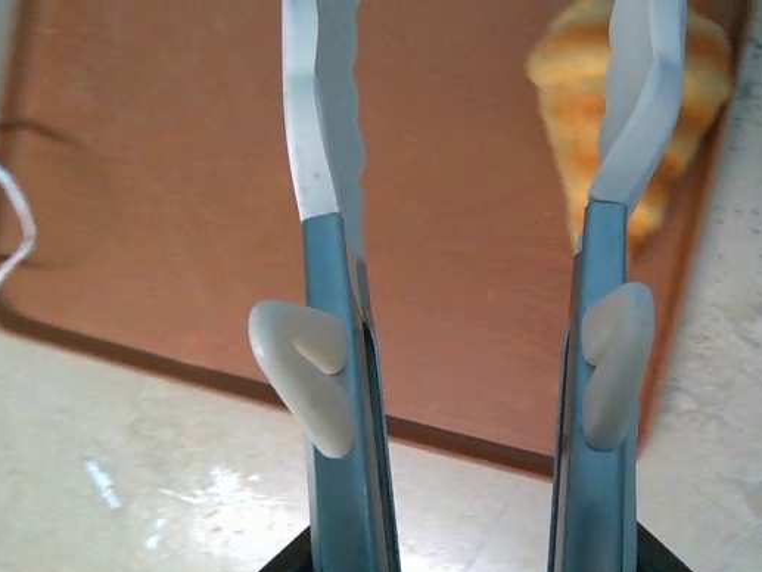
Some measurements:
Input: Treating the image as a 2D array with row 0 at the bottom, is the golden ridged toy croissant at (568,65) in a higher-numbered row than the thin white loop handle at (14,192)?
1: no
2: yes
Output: 2
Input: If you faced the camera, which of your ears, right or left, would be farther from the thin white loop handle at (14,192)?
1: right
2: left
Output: 2
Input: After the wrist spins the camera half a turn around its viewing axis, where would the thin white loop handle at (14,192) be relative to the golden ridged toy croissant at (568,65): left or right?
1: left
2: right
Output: 2
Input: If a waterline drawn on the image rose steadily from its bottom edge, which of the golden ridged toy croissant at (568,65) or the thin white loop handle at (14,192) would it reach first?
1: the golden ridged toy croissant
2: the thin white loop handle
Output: 2
